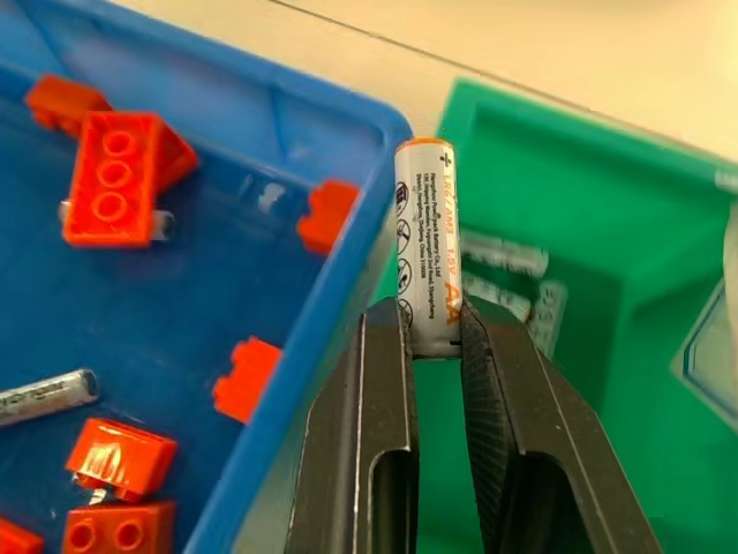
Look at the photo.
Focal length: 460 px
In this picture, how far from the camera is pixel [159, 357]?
7.5 in
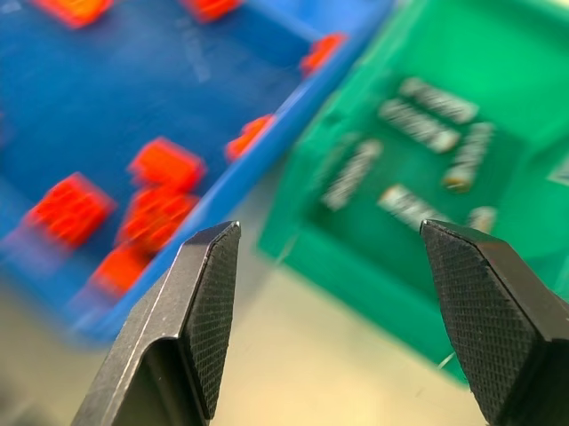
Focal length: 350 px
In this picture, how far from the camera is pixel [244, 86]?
9.6 in
